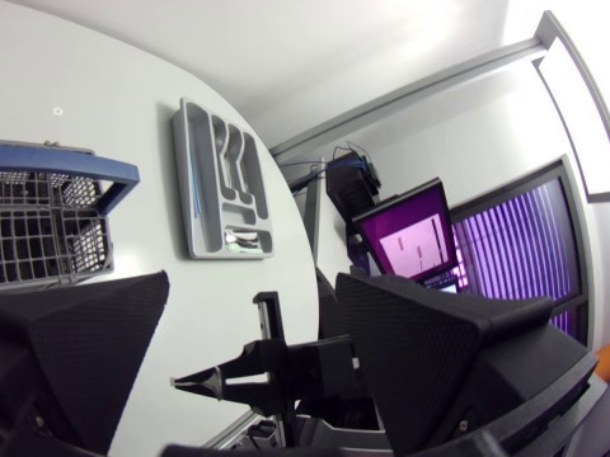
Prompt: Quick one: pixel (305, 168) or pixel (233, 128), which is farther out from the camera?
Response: Pixel (305, 168) is deeper.

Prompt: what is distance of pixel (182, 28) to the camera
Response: That's 53.9cm.

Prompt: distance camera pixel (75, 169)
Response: Somewhere near 15.2cm.

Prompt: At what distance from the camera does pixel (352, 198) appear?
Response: Looks like 144.3cm.

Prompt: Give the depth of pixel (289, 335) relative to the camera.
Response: Roughly 73.5cm.

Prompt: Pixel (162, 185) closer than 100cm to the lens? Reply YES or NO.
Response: YES

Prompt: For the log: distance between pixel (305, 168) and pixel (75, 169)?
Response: Approximately 151.2cm.

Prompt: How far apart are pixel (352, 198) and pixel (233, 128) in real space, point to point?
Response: It's about 85.1cm.

